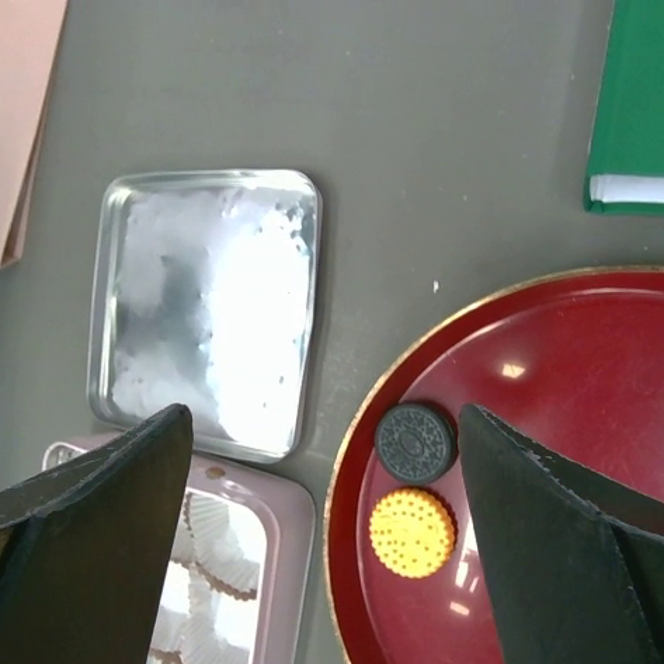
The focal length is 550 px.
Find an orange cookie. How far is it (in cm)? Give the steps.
Position in the image: (412, 527)
Edges: (379, 500), (443, 563)
Size in the image = sqrt((443 - 379)^2 + (563 - 500)^2) = 90 px
Actual size: about 4.7 cm
Distance from the camera = focal length * actual size / size in the image = 550 * 4.7 / 90 = 28.7 cm
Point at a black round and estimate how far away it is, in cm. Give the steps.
Position in the image: (414, 438)
Edges: (385, 414), (442, 472)
Size in the image = sqrt((442 - 385)^2 + (472 - 414)^2) = 81 px
Actual size: about 4.3 cm
Distance from the camera = focal length * actual size / size in the image = 550 * 4.3 / 81 = 29.2 cm
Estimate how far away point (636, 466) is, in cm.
26.5
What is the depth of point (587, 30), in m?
0.280
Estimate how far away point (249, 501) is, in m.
0.310
